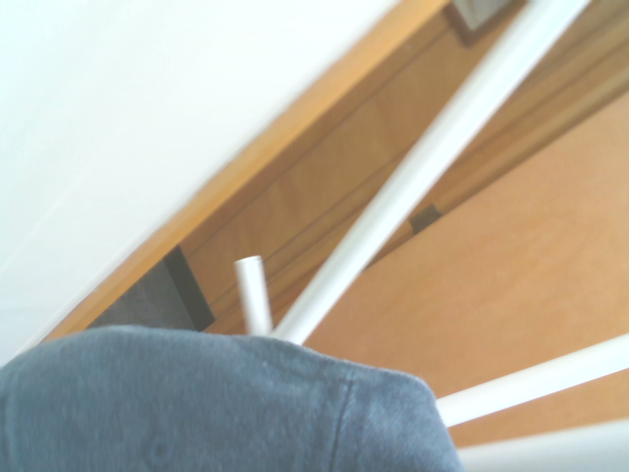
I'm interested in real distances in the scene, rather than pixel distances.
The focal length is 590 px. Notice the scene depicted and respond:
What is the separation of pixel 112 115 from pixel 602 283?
3.951 ft

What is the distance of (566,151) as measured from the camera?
4.726 feet

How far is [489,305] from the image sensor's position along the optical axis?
1.558m

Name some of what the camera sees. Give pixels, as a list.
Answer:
- white peg (255, 293)

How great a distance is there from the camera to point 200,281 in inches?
88.09

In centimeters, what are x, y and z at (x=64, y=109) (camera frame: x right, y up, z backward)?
(-22.9, 11.1, -54.9)

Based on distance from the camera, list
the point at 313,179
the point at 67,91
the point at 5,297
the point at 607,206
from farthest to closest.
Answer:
1. the point at 313,179
2. the point at 607,206
3. the point at 5,297
4. the point at 67,91

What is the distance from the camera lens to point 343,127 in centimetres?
186.0

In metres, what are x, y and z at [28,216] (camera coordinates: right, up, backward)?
(-0.317, 0.016, -0.666)

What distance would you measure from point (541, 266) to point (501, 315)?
162 mm

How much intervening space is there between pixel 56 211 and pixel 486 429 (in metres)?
1.242

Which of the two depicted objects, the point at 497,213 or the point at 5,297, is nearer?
the point at 5,297

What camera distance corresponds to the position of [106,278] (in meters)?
0.918

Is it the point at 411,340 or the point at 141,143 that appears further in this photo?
the point at 411,340

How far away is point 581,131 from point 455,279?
1.571ft

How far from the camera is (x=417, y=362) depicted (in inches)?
65.80

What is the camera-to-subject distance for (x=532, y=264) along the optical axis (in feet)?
4.905

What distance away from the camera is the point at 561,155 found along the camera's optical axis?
1447 mm
